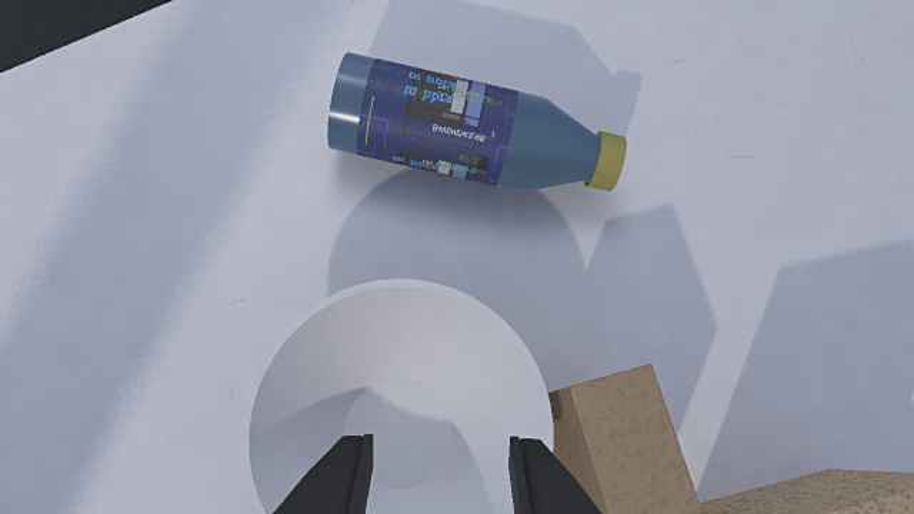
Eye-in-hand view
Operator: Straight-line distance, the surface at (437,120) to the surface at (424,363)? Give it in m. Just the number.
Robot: 0.119
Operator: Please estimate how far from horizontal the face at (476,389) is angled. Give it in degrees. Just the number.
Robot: 52
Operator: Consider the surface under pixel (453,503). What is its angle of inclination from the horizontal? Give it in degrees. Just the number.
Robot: 52
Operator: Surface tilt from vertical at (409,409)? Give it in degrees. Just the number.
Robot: 90
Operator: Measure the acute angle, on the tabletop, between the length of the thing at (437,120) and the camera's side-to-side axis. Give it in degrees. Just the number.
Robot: 11
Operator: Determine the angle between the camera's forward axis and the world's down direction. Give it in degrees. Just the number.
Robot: 17
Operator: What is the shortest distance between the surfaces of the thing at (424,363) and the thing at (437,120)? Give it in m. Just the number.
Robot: 0.070
